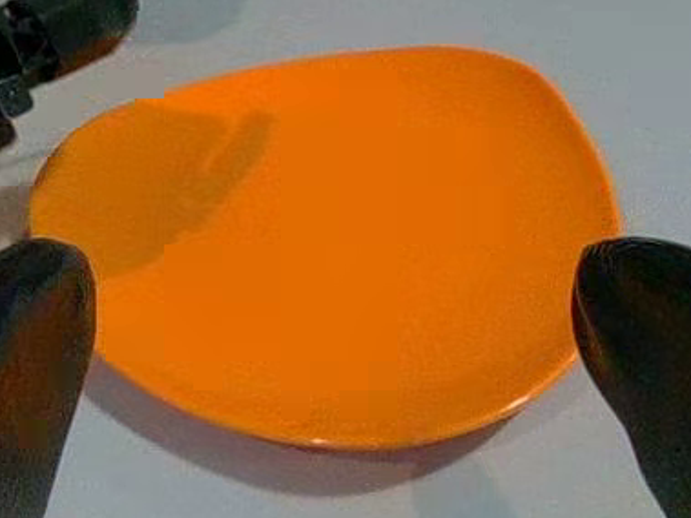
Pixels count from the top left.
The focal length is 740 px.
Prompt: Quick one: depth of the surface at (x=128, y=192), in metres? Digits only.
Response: 0.30

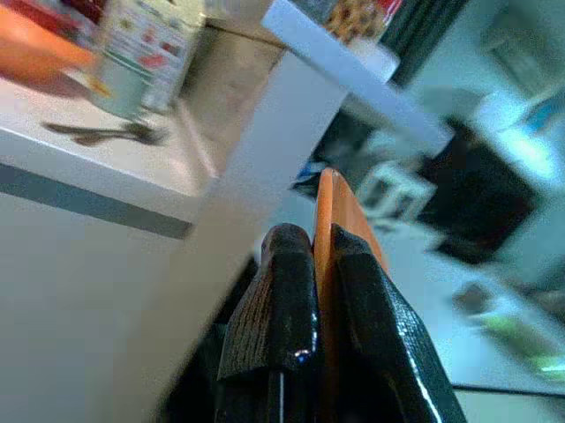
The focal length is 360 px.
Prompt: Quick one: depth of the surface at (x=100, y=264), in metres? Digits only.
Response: 0.42

